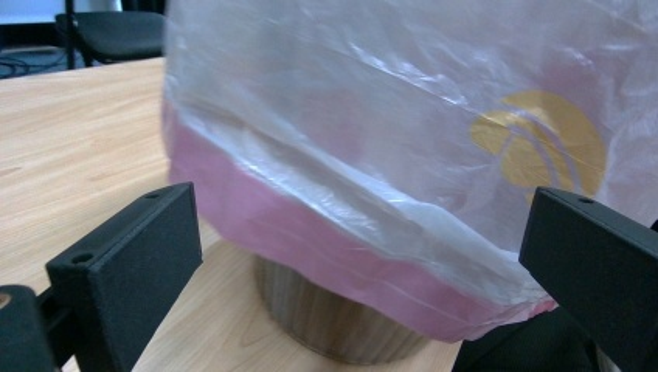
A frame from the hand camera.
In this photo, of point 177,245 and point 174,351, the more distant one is point 174,351.
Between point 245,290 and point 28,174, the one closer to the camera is point 245,290.
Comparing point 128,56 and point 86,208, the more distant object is point 128,56.
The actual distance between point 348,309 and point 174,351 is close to 118 mm.
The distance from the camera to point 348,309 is 210 mm.
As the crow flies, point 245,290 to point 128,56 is 1028 mm.
